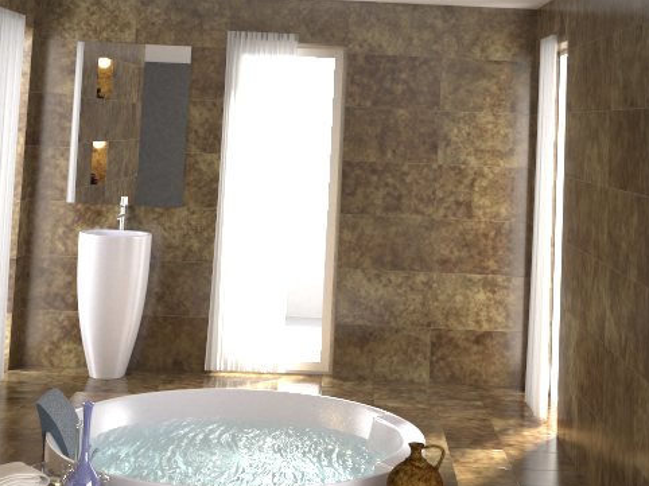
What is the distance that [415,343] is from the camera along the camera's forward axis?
26.0 ft

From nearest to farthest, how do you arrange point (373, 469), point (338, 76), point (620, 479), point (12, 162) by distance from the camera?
point (620, 479) → point (373, 469) → point (12, 162) → point (338, 76)

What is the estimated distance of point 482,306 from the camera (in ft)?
25.9

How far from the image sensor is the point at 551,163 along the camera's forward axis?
6890mm

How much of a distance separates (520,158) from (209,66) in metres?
2.18

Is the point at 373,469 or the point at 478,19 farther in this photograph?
the point at 478,19

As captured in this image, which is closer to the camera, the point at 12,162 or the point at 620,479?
the point at 620,479

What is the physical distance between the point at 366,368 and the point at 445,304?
25.9 inches

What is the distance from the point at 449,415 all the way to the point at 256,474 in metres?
1.87

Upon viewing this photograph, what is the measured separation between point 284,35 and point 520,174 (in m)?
1.83

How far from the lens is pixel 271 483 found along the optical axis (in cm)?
542

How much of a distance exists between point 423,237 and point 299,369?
3.95 feet

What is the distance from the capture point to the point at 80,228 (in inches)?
312

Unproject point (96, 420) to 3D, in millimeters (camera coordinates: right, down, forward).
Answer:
(-1129, 853, 6119)

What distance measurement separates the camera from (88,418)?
4.82m

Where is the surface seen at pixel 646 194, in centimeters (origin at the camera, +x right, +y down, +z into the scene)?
(130, -19, 470)

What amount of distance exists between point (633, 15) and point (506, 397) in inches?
130

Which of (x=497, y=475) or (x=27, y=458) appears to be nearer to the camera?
(x=27, y=458)

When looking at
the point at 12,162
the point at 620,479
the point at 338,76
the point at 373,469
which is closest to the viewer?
the point at 620,479

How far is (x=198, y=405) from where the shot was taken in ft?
21.4

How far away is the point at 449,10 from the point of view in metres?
7.70

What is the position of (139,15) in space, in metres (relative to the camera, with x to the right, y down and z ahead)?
(-1.25, -1.52, 7.76)

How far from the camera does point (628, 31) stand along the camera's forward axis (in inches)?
198
